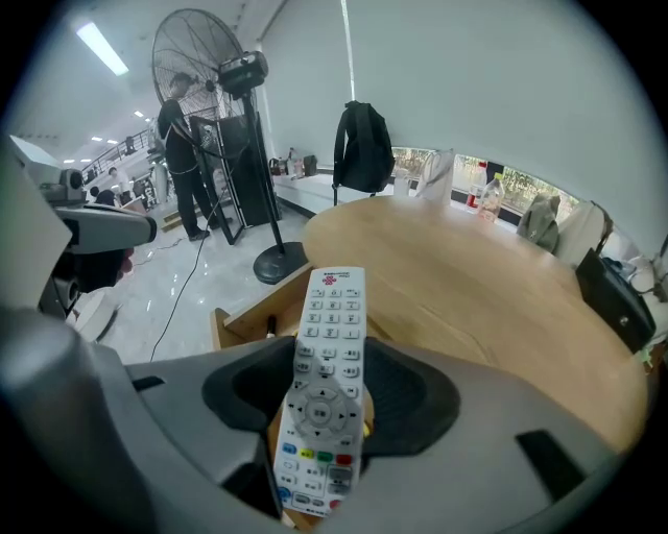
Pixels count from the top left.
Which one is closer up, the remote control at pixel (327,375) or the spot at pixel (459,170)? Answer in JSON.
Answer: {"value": "remote control at pixel (327,375)"}
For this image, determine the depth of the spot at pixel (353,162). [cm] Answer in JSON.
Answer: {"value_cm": 80.5}
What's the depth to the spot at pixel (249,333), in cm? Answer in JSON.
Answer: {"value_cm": 29.3}
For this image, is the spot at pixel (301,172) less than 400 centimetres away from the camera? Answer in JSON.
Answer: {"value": true}
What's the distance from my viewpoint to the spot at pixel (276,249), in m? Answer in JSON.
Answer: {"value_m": 1.061}
